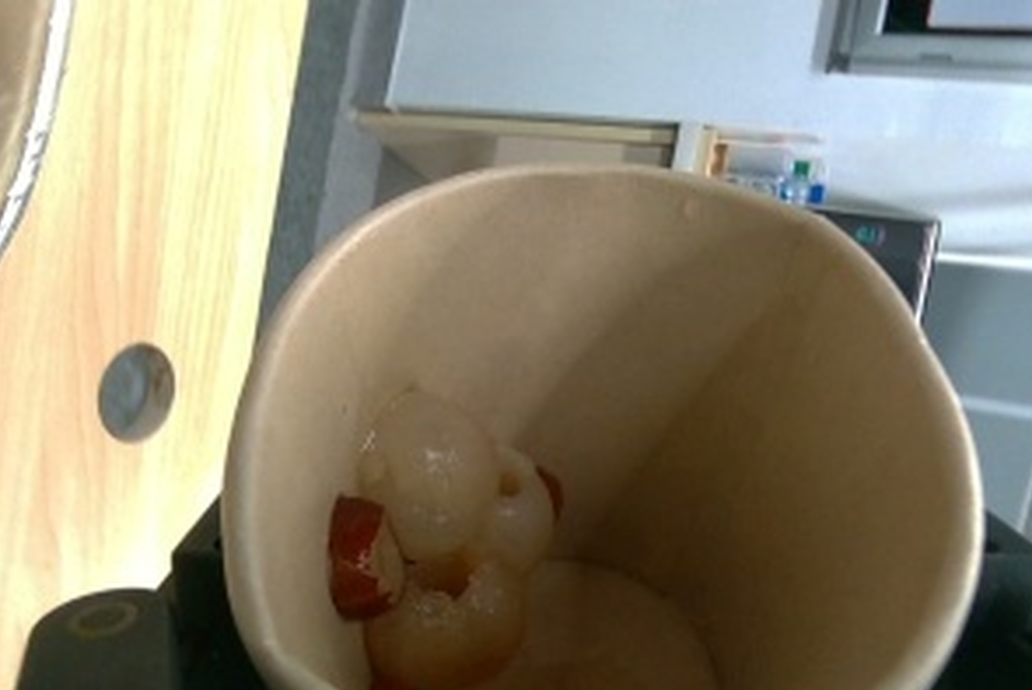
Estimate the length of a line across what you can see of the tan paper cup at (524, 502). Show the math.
Physical size ≈ 6.9 cm
Opposite edges: (225, 502), (977, 502)
Apparent size = 977 - 225 = 752 px
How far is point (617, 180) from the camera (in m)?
0.096
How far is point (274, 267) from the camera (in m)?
1.432
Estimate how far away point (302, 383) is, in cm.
8.3
